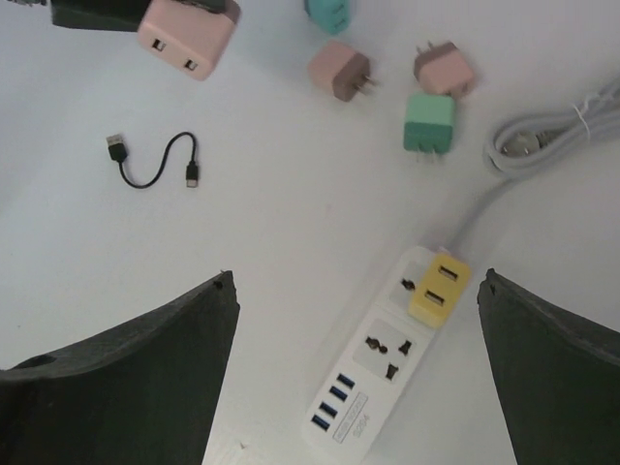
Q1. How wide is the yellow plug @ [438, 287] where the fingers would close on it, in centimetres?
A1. approx. 2.6 cm

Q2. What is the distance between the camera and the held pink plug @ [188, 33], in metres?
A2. approx. 0.224 m

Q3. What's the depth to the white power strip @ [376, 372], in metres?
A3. approx. 0.286 m

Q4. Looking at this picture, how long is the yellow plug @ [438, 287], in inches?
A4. approx. 1.8 in

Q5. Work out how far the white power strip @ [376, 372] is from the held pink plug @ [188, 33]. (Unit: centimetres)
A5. approx. 23.7 cm

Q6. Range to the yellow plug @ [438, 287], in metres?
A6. approx. 0.259 m

